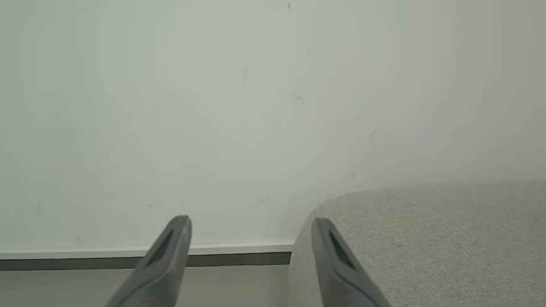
Q: How far does the surface at <227, 118> lie from the point of view of this shot? Answer in centimetres.
A: Relative to the camera, the surface at <227, 118> sits at a depth of 65.8 centimetres.
Q: how far between the surface at <191, 304> and the surface at <227, 118>
Answer in centimetres.
A: The segment joining the surface at <191, 304> and the surface at <227, 118> has a length of 43.8 centimetres.
Q: Is the camera more than 100 centimetres away from the surface at <129, 252>?
A: no
Q: Measured from the camera, is the surface at <222, 249> farther than the surface at <360, 36>?
A: yes
